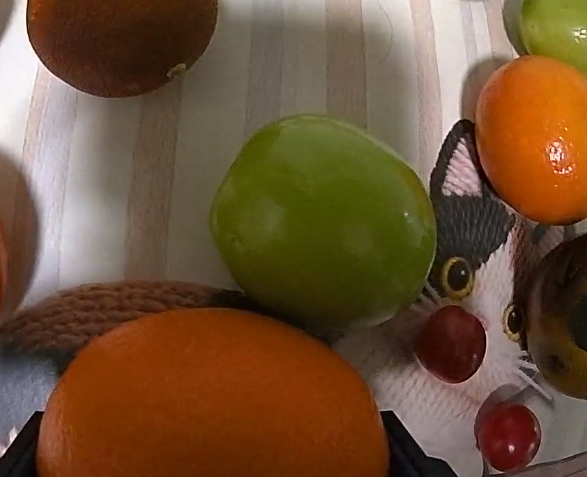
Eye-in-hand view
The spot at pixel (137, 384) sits 2.9 inches from the camera.
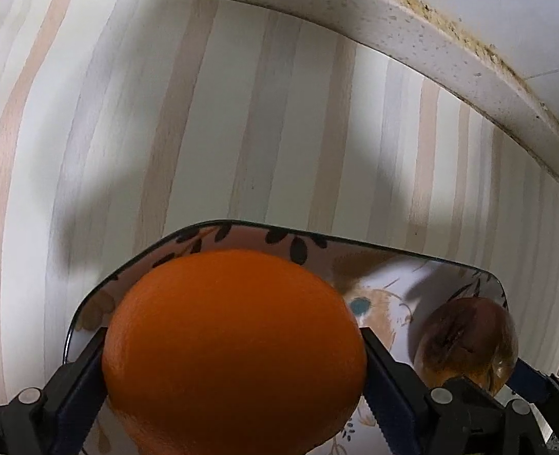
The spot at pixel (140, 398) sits 2.8 inches from the camera.
